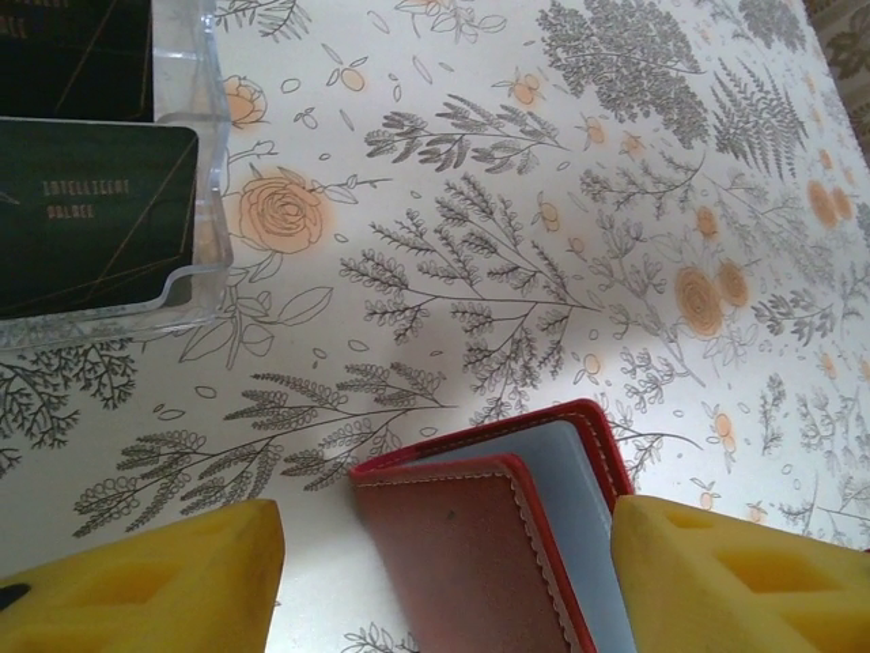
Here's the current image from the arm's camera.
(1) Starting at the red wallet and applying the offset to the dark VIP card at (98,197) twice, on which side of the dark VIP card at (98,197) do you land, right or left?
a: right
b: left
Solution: b
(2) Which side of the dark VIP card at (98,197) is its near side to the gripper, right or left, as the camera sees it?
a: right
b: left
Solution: a
